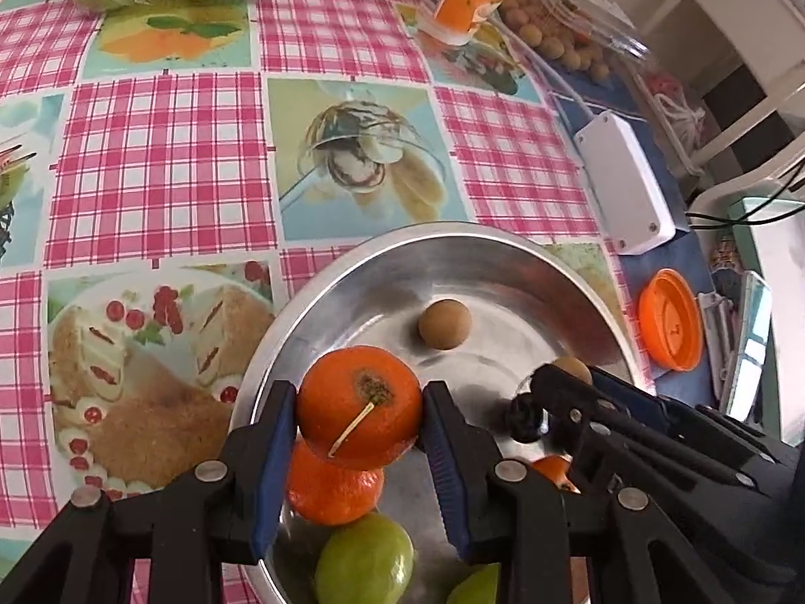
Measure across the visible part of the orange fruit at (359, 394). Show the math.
Actual size ≈ 3.6 cm
Opposite edges: (359, 346), (359, 469)
Size in the image = 469 - 346 = 123 px
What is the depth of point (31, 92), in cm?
18.6
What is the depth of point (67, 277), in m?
0.168
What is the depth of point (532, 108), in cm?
31.1
